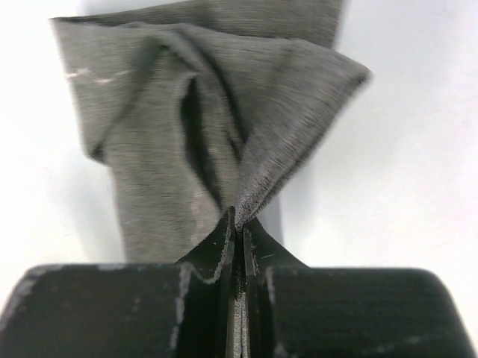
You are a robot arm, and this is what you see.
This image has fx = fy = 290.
To line the gripper up with the cloth at (206, 98), it needs to move 21 mm to the left.
The approach depth from the fingertips to the cloth at (206, 98) is about 51 mm.
